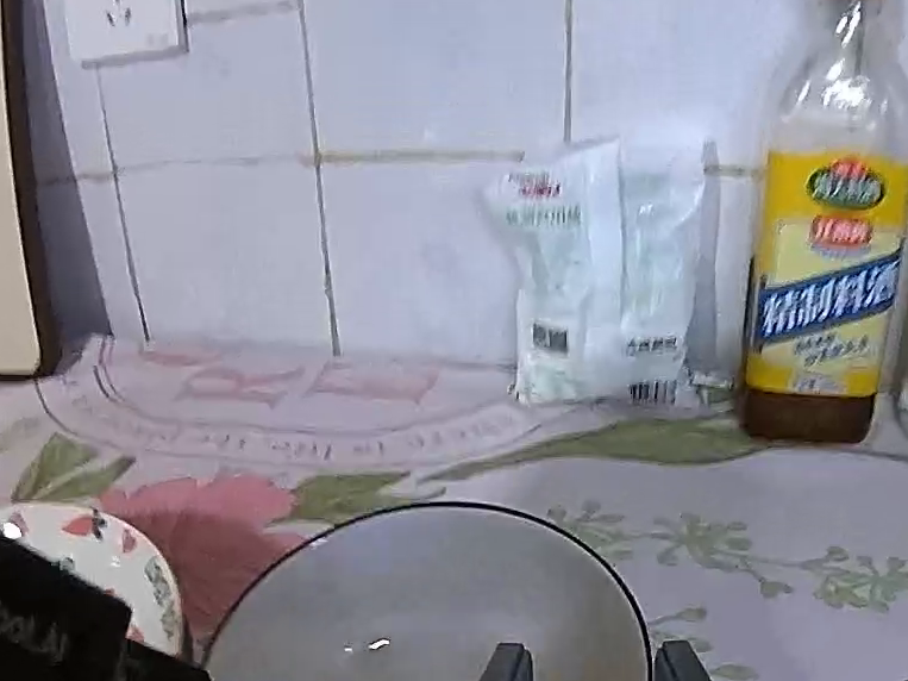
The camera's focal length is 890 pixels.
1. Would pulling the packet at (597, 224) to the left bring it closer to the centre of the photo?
yes
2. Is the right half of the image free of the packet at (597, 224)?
no
